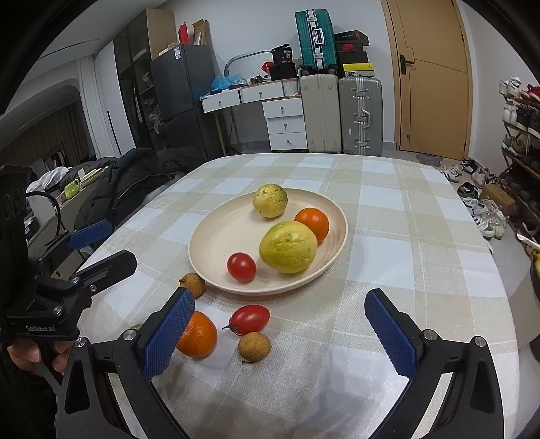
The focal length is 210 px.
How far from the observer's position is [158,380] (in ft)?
0.434

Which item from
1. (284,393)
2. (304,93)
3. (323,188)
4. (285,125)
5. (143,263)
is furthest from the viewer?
(285,125)

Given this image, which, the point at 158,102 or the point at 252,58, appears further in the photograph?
the point at 158,102

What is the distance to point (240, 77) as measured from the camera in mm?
1890

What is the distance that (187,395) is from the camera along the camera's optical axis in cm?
12.3

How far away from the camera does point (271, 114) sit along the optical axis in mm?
1602

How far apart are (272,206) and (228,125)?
2.584m

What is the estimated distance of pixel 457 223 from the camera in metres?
0.241

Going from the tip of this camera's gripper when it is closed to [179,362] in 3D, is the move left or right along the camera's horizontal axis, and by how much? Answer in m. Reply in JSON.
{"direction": "left", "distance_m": 0.094}

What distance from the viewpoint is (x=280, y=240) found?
0.192 m

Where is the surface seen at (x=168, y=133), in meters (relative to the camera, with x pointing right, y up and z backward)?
(-1.444, 1.312, -2.182)

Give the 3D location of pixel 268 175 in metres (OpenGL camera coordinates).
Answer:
(-0.024, 0.134, -0.458)

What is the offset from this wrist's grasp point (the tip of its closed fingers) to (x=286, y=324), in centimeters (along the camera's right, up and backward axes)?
(0.5, -4.6, -4.7)

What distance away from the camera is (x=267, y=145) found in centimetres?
232.9

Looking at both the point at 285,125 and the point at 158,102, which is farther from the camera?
the point at 158,102

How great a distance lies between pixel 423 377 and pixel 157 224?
1.411ft

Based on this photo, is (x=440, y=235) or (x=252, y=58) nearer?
(x=440, y=235)

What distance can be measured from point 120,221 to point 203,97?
77.34 inches

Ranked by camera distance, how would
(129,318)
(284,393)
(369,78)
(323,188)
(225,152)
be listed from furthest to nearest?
1. (225,152)
2. (369,78)
3. (323,188)
4. (129,318)
5. (284,393)

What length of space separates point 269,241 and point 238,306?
0.073 meters

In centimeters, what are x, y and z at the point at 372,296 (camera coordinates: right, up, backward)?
(4.9, -3.3, -9.9)

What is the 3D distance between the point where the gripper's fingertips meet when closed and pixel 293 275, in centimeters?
8.9

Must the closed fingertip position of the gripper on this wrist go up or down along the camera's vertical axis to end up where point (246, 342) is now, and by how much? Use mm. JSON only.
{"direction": "down", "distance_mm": 48}

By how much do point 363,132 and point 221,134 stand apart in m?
1.769

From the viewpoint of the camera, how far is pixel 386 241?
0.239 m

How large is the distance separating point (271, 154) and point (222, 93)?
169.6 cm

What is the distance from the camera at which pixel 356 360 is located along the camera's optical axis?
0.137m
